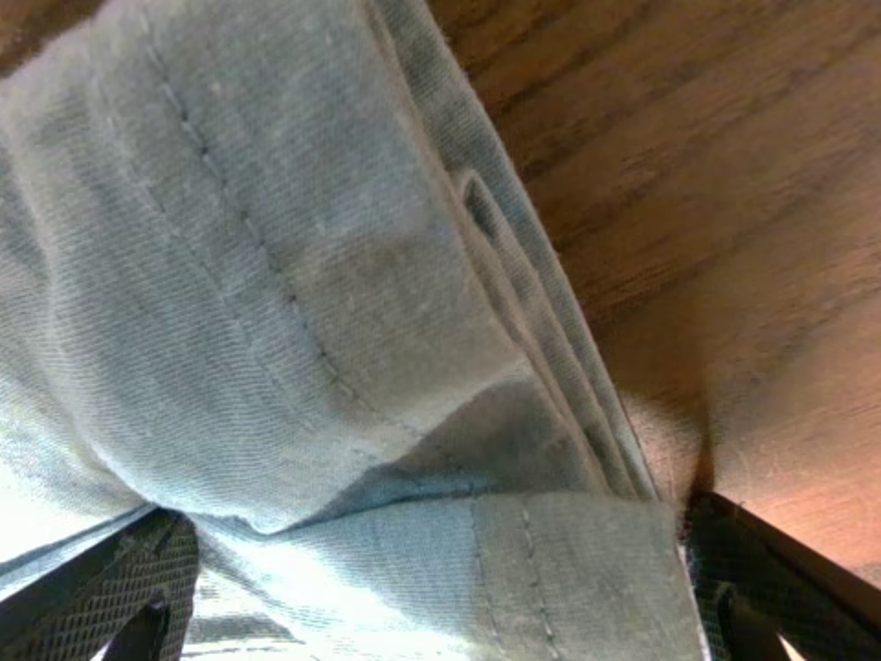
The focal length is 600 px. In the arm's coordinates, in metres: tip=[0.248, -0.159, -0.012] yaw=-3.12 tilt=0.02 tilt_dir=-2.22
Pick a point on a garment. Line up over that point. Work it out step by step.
Garment: at (215, 305)
Spot straight below the gripper: (435, 546)
Offset right in the image ≈ -0.025 m
Offset up in the image ≈ 0.045 m
Image right, in the arm's axes = (cos(yaw), sin(yaw)) = (cos(-3.12), sin(-3.12)) = (-1.000, -0.022)
Image up, in the arm's axes = (-sin(yaw), cos(yaw)) = (0.022, -1.000)
Move = offset right × image right + offset up × image up = -0.025 × (-1.000, -0.022) + 0.045 × (0.022, -1.000) = (0.026, -0.044) m
New position = tip + move = (0.248, -0.159) + (0.026, -0.044) = (0.274, -0.203) m
Distance to move = √(0.026² + (-0.044)²) = 0.051 m
Lined up already (within 0.02 m)? 0.051 ≥ 0.02, so no
